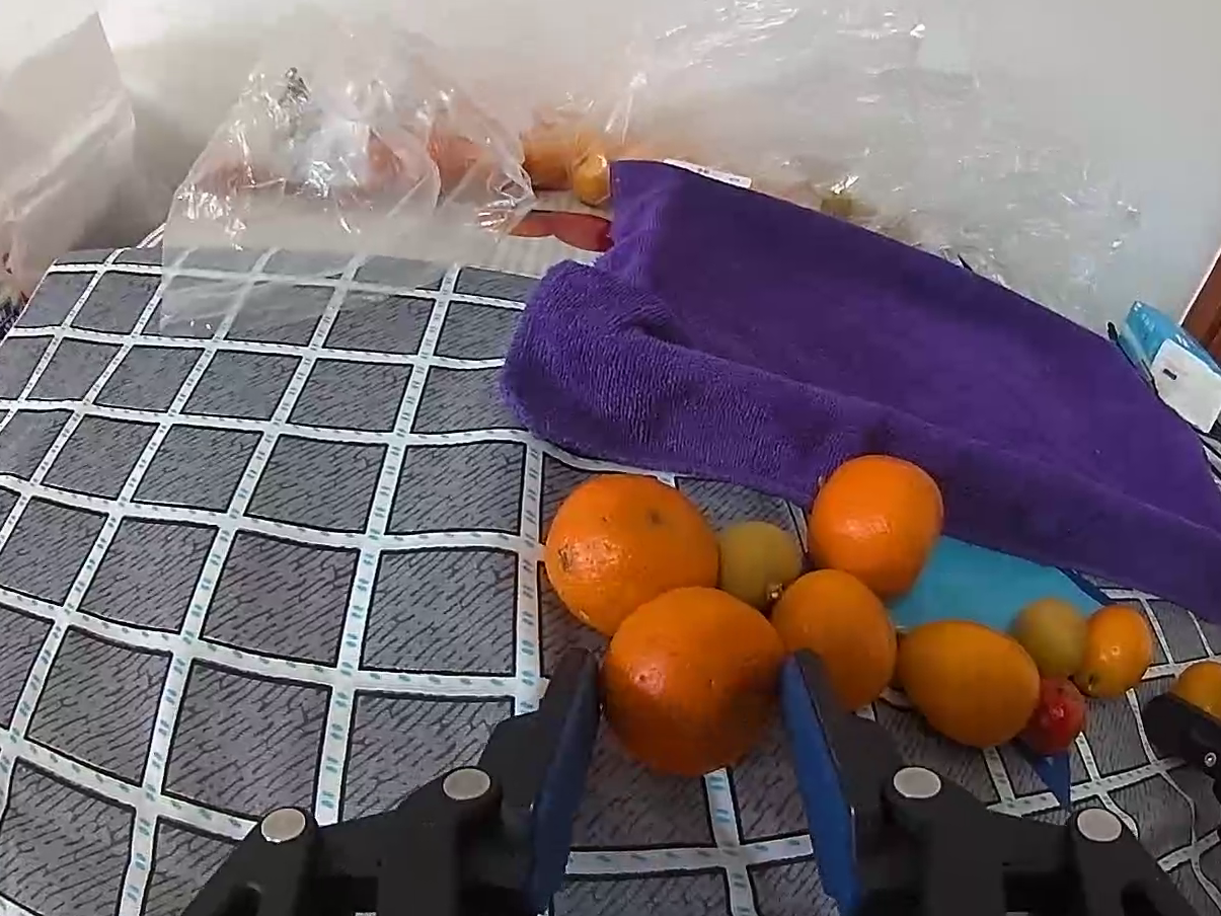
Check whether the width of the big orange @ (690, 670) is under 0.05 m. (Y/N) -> Y
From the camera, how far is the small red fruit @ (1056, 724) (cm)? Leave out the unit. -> 14.5
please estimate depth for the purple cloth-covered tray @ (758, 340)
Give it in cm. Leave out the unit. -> 26.0
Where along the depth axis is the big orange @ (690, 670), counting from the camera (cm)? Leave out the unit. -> 11.3
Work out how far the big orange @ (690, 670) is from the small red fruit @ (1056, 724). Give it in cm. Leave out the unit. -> 11.2
